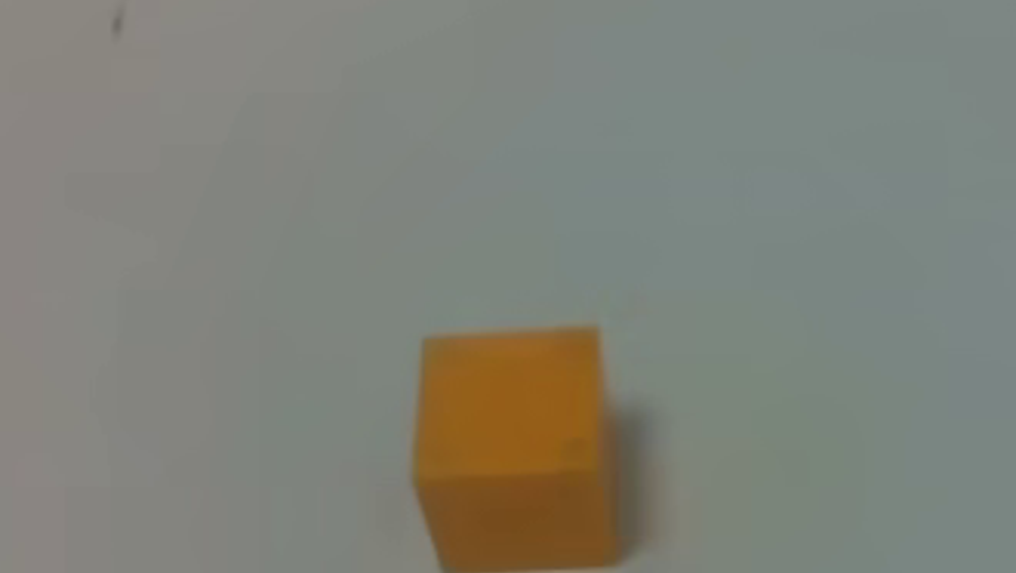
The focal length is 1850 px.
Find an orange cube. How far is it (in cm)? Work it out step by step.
Location: (515, 451)
Edges: (504, 332), (520, 572)
Size in the image = sqrt((520 - 504)**2 + (572 - 332)**2) = 241 px
Physical size ~ 5.2 cm
Distance from the camera = focal length * physical size / size in the image = 1850 * 5.2 / 241 = 39.9 cm
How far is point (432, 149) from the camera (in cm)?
49.3
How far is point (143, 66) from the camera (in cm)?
51.8
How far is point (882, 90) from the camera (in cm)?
50.2
